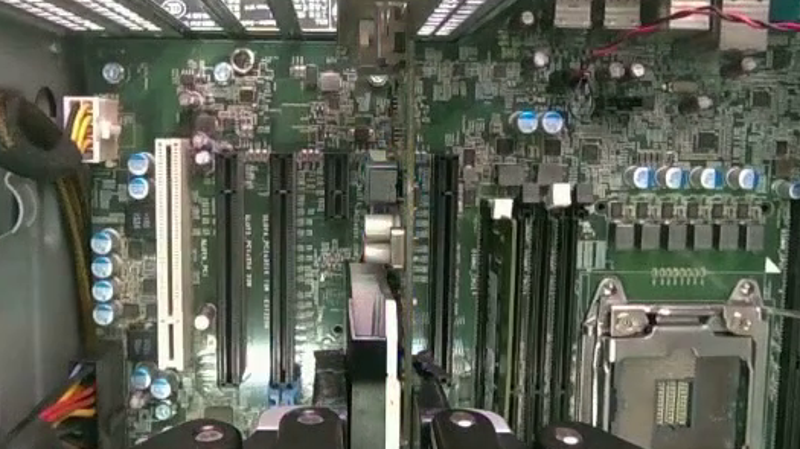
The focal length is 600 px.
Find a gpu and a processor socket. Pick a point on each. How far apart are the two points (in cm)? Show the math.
Gpu: at (375, 315), depth ≈ 13.3 cm
Processor socket: at (671, 393), depth ≈ 23.9 cm
Difference across the image ≈ 13.5 cm
Depth difference = 23.9 − 13.3 = 10.6 cm
Straight-line distance = √(difference across the image² + depth difference²) = √(13.5² + 10.6²) = 17.2 cm
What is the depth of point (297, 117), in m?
0.230
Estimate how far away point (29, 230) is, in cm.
20.1
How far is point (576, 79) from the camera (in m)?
0.216
